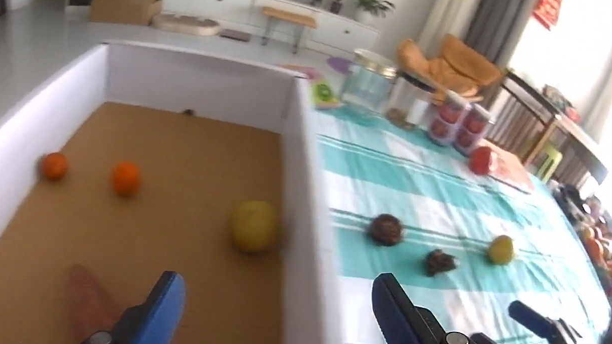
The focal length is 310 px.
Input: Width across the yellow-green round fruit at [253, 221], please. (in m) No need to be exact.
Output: 0.04 m
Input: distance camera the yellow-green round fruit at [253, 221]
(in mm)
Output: Approximately 266 mm.
